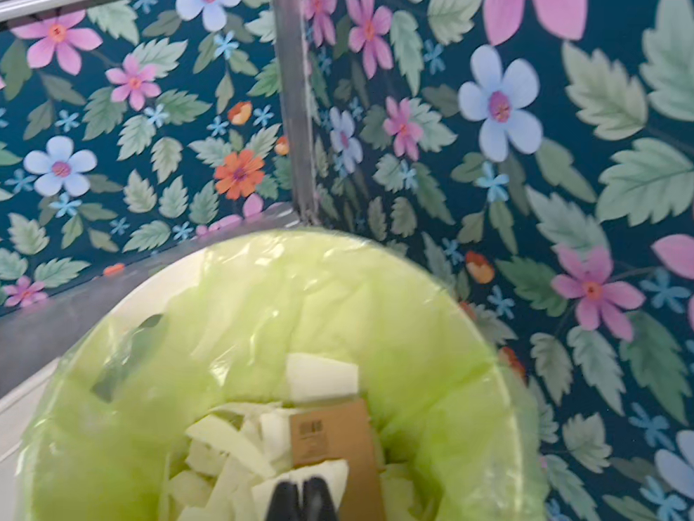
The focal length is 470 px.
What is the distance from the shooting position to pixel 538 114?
35.5 cm

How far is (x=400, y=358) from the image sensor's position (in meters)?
0.342

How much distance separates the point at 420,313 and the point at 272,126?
1.604 feet

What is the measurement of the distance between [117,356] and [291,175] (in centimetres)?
53.7

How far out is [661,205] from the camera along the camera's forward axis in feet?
1.003

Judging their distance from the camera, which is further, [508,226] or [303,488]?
[508,226]

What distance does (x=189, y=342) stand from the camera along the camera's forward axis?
1.037ft

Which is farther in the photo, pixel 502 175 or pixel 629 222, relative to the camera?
pixel 502 175

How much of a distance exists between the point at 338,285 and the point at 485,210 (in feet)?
0.592

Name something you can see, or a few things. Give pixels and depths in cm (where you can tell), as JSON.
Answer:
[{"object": "receipt shreds", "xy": [232, 460], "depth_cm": 30.5}, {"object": "brown card", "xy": [338, 453]}]

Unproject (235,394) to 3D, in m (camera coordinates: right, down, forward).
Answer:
(-0.084, 0.092, 0.348)

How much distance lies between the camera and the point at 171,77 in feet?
1.934

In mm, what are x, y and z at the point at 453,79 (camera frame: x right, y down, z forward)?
(89, -146, 416)

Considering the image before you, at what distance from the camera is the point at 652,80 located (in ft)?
0.918

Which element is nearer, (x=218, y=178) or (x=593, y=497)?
(x=593, y=497)

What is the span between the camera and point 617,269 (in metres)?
0.352

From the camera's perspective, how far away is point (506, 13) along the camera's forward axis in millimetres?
343

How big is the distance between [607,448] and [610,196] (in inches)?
8.38
